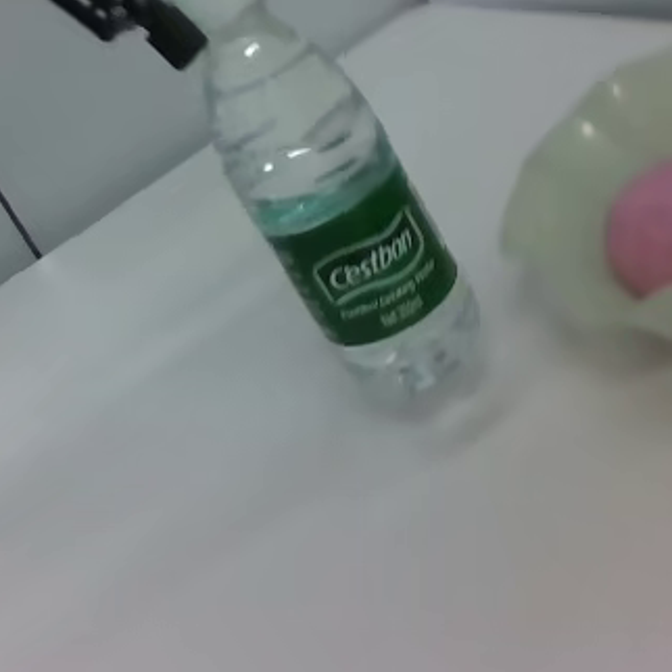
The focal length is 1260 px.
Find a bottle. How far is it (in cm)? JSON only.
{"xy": [316, 172], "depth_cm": 46.1}
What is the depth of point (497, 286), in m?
0.573
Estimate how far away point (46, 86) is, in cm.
90.4
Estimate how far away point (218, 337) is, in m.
0.665
